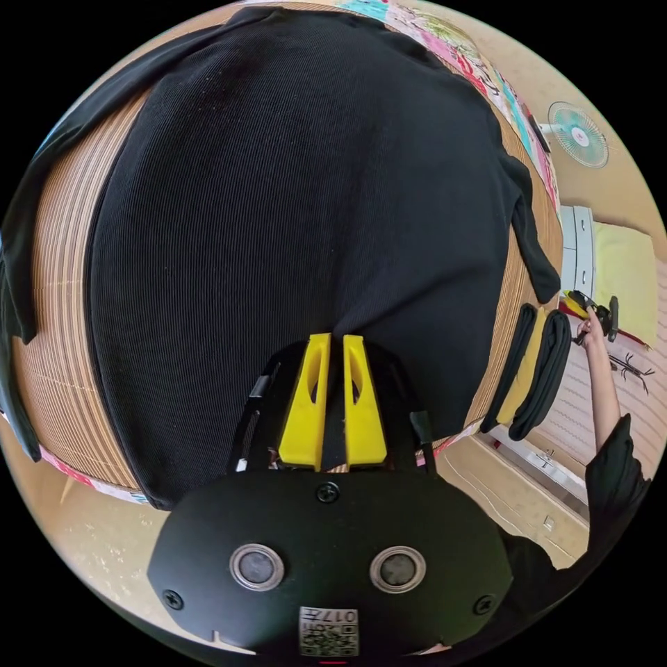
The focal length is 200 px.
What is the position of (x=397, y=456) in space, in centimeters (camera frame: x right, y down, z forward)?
(2.2, 4.1, 6.1)

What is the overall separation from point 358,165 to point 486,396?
40.5 cm

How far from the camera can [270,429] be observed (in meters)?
0.068

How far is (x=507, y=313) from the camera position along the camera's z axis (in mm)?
240

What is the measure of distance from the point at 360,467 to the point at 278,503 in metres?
0.030

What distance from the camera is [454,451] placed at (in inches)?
43.75

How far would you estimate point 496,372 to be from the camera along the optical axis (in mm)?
286

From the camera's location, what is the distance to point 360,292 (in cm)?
13.6

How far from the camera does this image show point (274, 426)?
0.228 ft

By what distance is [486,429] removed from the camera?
0.348 metres

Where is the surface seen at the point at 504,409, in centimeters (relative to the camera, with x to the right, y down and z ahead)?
(38.2, 15.6, 32.8)

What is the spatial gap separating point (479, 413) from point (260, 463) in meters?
0.413

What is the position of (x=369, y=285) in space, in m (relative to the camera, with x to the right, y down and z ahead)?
(0.024, -0.039, 0.137)

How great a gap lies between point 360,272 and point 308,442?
0.111 m

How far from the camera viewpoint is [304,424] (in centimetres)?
7.1

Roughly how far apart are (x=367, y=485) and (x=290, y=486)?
2.2 cm

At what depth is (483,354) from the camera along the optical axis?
23.8 centimetres
